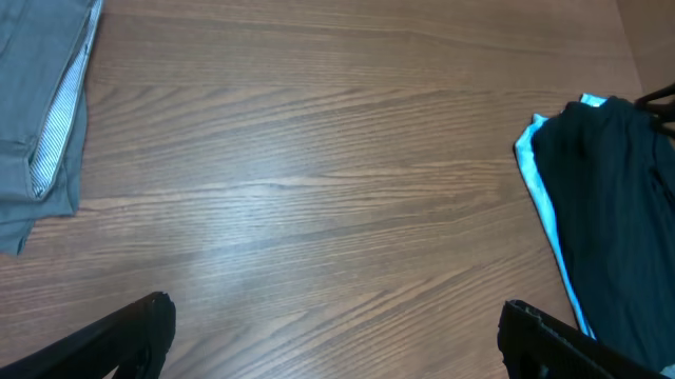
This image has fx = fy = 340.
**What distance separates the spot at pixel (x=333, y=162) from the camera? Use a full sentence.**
Along the camera's viewing axis, the spot at pixel (x=333, y=162) is 18.0 in out.

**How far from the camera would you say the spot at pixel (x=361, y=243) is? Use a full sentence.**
The camera sees the spot at pixel (x=361, y=243) at a depth of 17.8 in.

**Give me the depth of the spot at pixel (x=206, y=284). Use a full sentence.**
From where the picture was taken, the spot at pixel (x=206, y=284) is about 14.6 in away.

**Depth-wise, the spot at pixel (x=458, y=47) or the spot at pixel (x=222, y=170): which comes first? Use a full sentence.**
Of the spot at pixel (x=458, y=47) and the spot at pixel (x=222, y=170), the camera is closer to the spot at pixel (x=222, y=170).

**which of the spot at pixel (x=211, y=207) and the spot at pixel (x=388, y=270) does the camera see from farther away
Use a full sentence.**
Between the spot at pixel (x=211, y=207) and the spot at pixel (x=388, y=270), the one lying at greater depth is the spot at pixel (x=388, y=270).

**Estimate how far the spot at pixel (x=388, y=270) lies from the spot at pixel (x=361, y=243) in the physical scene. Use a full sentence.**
The distance from the spot at pixel (x=361, y=243) to the spot at pixel (x=388, y=270) is 2.1 in.

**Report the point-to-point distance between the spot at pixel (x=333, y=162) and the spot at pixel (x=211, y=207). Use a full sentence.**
A straight line from the spot at pixel (x=333, y=162) to the spot at pixel (x=211, y=207) would be 6.5 in long.

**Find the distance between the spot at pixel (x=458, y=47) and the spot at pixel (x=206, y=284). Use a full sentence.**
The Euclidean distance from the spot at pixel (x=458, y=47) to the spot at pixel (x=206, y=284) measures 21.4 in.

